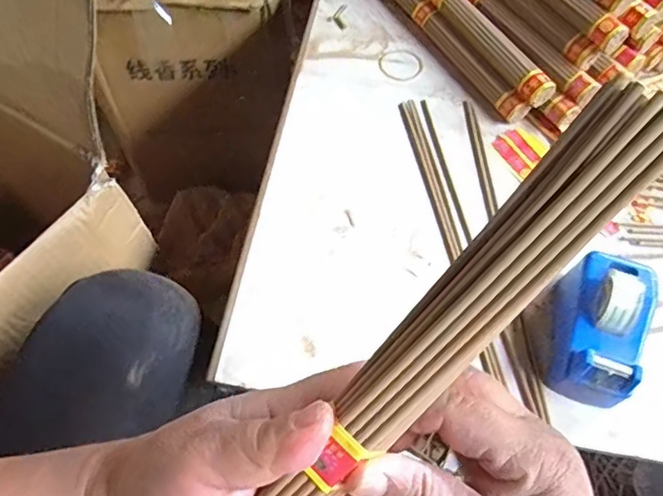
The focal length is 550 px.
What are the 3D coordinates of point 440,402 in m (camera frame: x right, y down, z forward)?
(0.040, 0.057, 0.201)

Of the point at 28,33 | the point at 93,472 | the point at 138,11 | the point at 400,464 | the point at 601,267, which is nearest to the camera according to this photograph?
the point at 400,464

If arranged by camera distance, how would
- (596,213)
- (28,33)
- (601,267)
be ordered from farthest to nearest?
(28,33) > (601,267) > (596,213)

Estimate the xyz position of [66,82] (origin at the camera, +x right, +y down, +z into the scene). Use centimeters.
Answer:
(-22.2, -13.8, 45.7)

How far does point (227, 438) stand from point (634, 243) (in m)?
0.403

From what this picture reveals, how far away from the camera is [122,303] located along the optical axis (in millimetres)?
392

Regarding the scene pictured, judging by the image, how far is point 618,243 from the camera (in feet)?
1.520

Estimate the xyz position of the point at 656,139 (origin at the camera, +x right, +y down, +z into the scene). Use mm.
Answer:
(96, -32, 162)

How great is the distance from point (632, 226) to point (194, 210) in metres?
0.629

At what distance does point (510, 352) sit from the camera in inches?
16.13

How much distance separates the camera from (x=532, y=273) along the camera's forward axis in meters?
0.173

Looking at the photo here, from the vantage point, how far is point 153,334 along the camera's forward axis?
393 mm

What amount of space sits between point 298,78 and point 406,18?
0.476 ft

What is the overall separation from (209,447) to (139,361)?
0.680 ft

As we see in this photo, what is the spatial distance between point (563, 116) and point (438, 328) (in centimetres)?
39.8

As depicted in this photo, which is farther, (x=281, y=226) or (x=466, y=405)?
(x=281, y=226)

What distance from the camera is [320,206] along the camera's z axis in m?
0.467

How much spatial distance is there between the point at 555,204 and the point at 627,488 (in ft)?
2.514

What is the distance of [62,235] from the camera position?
0.468 meters

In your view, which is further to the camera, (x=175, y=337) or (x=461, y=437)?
(x=175, y=337)

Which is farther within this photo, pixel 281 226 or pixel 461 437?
pixel 281 226

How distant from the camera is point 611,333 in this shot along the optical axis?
37.9 cm

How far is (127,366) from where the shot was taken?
1.244 feet
